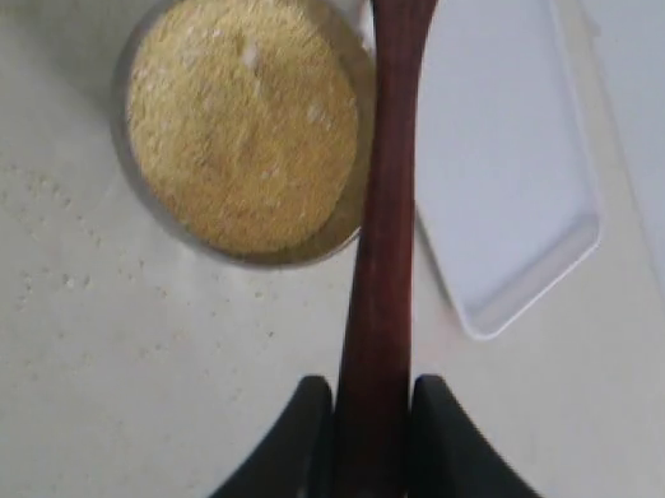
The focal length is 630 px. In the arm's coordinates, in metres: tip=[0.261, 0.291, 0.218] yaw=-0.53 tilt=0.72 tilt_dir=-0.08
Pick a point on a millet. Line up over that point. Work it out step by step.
Millet: pixel (242, 115)
Where the gripper would land: (66, 292)
Gap right in the picture ~ 0.071 m
Gap up in the picture ~ 0.085 m
Picture right, in the arm's axes = (cos(yaw), sin(yaw)) = (cos(-0.53), sin(-0.53)) = (0.863, -0.506)
Picture up, in the arm's axes = (-sin(yaw), cos(yaw)) = (0.506, 0.863)
Move = gap right * picture right + gap up * picture up = 0.071 * (0.863, -0.506) + 0.085 * (0.506, 0.863) = (0.104, 0.037) m
Target = tip + move = (0.261, 0.291) + (0.104, 0.037) = (0.365, 0.328) m
Distance to move = sqrt(0.104**2 + 0.037**2) = 0.110 m
Lined up before the move (within 0.02 m)? 0.110 >= 0.02, so no
